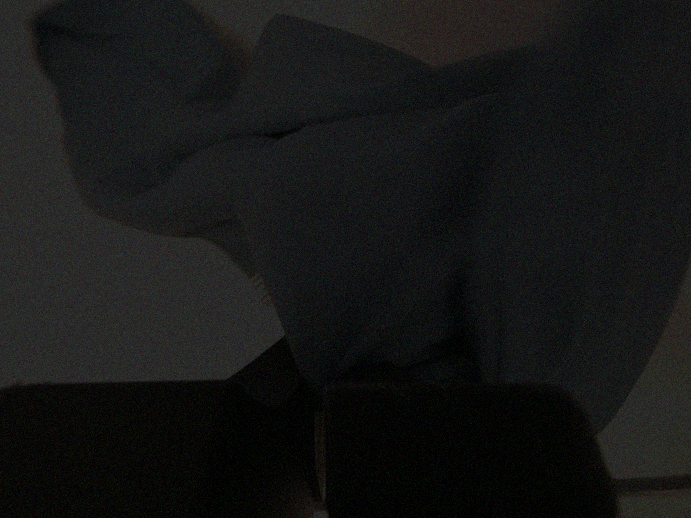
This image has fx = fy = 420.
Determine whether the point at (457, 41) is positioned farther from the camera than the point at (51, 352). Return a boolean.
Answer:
False
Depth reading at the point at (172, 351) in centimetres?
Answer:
36.6
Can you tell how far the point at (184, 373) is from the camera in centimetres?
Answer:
36.9
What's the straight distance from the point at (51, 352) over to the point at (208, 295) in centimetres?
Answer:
17.3
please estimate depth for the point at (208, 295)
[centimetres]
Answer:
35.0
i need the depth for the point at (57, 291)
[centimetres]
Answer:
37.3
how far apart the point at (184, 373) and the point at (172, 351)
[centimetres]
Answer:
2.3
